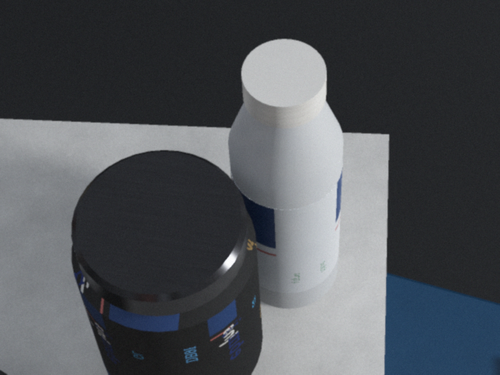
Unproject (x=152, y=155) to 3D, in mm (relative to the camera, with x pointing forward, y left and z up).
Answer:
(466, 36, 12)

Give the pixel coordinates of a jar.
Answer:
(168, 267)

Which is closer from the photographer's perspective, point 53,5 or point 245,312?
point 245,312

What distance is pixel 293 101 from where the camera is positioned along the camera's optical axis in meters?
0.431

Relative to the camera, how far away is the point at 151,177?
461 millimetres

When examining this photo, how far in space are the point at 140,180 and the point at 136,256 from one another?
0.105 feet

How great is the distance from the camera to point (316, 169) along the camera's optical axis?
0.461m

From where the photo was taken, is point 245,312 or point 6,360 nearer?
point 245,312

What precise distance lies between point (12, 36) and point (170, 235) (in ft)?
2.179

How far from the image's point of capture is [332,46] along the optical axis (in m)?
0.937

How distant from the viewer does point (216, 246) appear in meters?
0.444

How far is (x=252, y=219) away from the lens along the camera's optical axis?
490 millimetres

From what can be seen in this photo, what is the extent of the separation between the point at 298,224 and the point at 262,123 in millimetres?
58

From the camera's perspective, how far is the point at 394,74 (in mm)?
940

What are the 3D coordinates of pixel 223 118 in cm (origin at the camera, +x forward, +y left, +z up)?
(106.8, 2.2, 5.9)

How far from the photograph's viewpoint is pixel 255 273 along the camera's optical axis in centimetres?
46.9

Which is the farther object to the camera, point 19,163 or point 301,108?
point 19,163

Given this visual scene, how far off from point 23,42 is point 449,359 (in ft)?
2.107
